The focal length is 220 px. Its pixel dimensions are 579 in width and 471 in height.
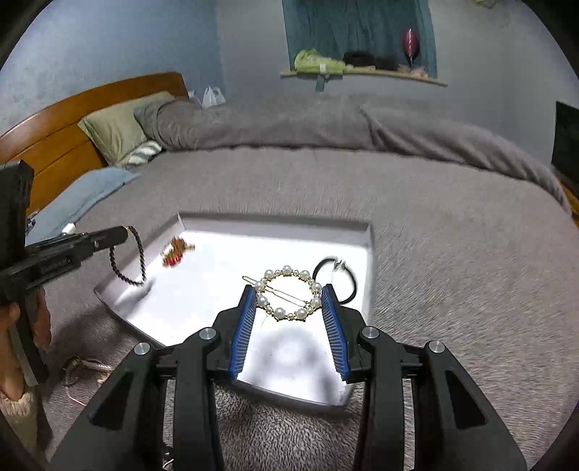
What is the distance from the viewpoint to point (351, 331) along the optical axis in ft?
0.27

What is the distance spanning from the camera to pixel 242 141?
713mm

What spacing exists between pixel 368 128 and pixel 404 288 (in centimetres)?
51.1

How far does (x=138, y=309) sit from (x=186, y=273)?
0.08m

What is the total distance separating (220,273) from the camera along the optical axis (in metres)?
0.25

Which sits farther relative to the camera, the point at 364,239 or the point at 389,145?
the point at 389,145

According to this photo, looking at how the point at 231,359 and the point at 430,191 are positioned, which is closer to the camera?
the point at 231,359

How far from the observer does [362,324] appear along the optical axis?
85 millimetres

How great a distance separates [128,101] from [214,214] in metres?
1.33

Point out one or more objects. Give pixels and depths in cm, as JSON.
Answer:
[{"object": "white tray", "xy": [274, 223], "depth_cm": 27.9}]

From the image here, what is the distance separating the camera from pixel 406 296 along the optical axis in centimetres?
18.7

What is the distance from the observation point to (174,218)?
326 millimetres

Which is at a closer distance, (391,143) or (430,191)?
(430,191)

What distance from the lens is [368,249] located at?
0.781 feet

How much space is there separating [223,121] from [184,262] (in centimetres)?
70.7

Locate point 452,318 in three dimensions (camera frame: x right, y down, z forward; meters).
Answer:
(0.153, 0.074, 0.154)

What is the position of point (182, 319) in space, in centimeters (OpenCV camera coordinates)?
(-10.8, 8.5, 20.1)

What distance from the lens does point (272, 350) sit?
0.17 meters
